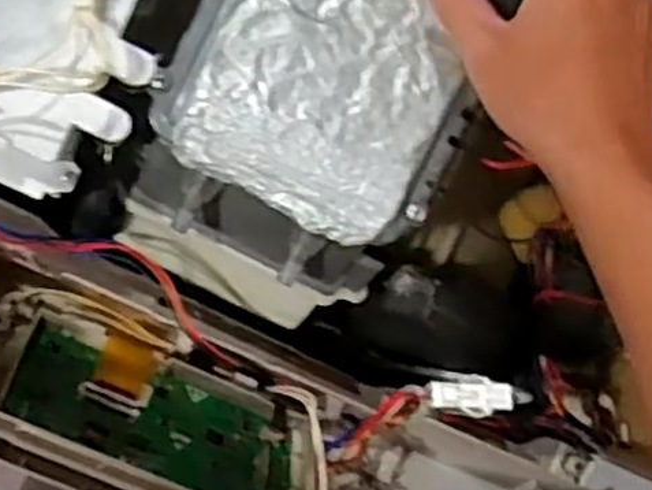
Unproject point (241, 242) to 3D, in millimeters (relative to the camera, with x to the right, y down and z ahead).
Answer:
(-50, -1, 509)

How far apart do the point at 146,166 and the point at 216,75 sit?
77 mm

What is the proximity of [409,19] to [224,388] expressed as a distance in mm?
213

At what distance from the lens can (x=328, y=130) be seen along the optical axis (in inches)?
18.04

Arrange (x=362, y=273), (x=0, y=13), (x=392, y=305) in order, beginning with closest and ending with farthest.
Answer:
(x=0, y=13) → (x=362, y=273) → (x=392, y=305)

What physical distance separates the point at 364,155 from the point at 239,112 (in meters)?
0.066

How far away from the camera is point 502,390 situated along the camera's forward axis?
20.44 inches

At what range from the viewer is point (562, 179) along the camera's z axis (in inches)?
14.97

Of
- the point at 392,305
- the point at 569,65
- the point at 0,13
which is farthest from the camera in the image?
the point at 392,305

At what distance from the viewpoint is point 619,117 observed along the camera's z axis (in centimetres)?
37.4

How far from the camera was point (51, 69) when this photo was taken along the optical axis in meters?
0.422

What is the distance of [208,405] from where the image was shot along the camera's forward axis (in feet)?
1.579

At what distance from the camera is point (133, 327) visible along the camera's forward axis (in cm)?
49.3

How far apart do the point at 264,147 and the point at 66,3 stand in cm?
11.8

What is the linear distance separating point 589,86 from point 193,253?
10.12 inches

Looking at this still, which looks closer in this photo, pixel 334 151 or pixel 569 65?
pixel 569 65

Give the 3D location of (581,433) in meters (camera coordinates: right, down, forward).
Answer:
(0.148, 0.112, 0.555)

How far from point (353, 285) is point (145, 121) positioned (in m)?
0.155

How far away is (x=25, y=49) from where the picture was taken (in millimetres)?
425

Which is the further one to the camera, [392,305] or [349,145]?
[392,305]

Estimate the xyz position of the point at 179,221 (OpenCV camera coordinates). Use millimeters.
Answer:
(-80, -13, 478)

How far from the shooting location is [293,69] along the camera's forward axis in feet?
1.487

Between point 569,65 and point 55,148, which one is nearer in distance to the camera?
point 569,65
